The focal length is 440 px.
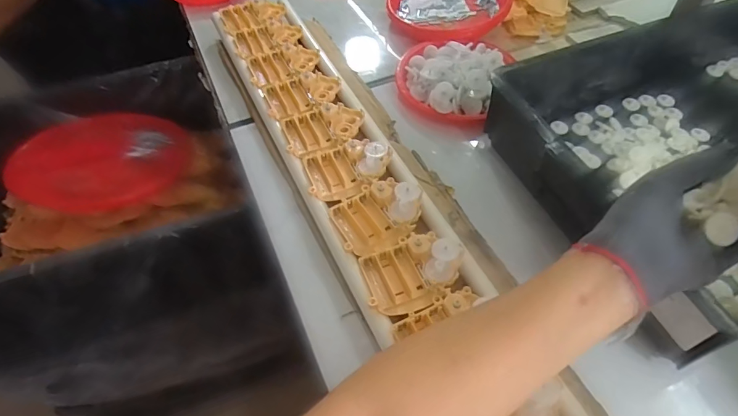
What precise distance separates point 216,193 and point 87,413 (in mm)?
592

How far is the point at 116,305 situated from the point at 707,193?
2.327 feet

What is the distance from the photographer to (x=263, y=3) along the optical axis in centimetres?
74.6

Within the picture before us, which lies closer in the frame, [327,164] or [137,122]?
[327,164]

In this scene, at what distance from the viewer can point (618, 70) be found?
0.58m

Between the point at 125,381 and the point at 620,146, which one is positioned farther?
the point at 125,381

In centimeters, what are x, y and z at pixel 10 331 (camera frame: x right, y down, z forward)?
(-51.3, 17.6, 64.2)

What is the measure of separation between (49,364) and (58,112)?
0.47m

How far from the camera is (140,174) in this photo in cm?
85.1

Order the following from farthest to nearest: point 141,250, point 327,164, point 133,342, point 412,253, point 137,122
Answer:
point 137,122 → point 133,342 → point 141,250 → point 327,164 → point 412,253

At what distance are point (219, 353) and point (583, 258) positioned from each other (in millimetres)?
779

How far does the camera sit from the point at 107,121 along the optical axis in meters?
0.82

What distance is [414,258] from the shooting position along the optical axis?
0.44 meters

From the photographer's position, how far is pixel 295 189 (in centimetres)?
52.5

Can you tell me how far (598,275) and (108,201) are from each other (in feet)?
2.73

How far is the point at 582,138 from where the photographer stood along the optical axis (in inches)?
22.61

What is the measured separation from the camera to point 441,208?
0.51 meters

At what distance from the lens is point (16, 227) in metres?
0.79

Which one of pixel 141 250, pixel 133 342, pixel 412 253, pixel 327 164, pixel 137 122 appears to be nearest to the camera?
pixel 412 253

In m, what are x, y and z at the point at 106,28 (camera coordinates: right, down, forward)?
(-0.658, -0.450, 1.132)

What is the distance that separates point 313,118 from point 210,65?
0.836 feet

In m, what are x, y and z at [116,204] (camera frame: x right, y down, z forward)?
(-0.468, -0.007, 0.833)

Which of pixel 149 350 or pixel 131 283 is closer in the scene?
pixel 131 283
